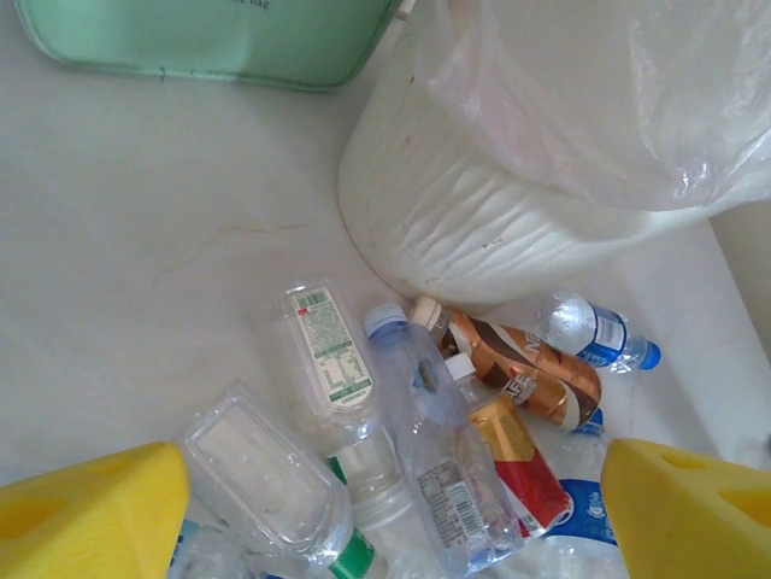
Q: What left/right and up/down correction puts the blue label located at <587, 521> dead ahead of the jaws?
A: right: 0.144 m and down: 0.229 m
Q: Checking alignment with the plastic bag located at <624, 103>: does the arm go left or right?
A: right
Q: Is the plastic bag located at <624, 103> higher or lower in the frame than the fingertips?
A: higher
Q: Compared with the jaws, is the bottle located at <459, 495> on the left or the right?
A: right
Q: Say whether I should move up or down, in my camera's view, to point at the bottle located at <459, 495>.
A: down
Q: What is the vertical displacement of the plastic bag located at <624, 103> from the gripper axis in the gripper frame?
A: up: 0.058 m
